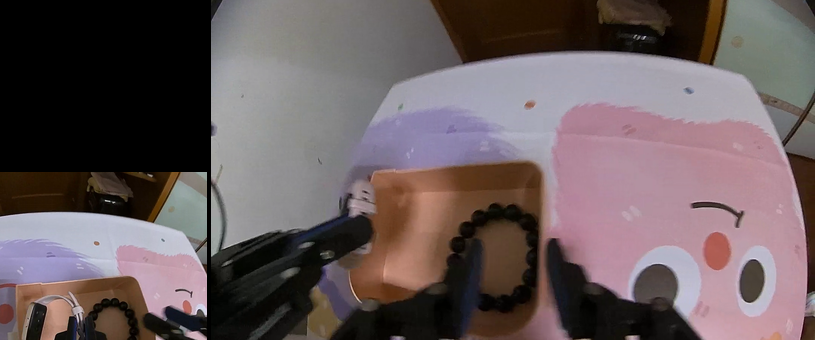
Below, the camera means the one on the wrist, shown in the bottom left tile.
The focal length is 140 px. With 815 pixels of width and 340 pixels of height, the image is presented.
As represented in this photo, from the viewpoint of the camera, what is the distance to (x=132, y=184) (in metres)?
1.01

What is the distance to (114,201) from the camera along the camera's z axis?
3.309 feet

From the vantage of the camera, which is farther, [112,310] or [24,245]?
[24,245]

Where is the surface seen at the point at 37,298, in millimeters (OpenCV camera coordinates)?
(-100, 63, 193)

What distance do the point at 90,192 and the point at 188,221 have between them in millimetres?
856

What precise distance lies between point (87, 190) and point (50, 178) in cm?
36.4

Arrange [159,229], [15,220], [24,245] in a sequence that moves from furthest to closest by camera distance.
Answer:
[159,229], [15,220], [24,245]

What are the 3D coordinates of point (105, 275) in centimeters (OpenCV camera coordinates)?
(0.3, 3.5, 25.8)

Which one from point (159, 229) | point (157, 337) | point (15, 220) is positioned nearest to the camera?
point (157, 337)

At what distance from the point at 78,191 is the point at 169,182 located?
0.90 metres

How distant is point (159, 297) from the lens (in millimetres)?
262

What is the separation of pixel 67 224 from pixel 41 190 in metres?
1.16

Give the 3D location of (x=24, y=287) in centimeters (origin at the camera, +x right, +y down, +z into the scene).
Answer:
(-10.2, 3.9, 15.9)

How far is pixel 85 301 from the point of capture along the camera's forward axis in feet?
0.70

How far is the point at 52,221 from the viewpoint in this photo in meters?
0.31

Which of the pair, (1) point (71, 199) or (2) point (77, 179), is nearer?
(2) point (77, 179)

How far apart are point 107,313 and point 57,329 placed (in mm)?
81

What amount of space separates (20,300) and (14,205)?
1.44 m

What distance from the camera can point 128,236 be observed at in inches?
13.65

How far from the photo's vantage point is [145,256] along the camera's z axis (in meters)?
0.32

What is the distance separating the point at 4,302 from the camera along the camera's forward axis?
0.570ft

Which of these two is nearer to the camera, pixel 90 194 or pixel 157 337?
pixel 157 337

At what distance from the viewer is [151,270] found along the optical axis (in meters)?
0.30
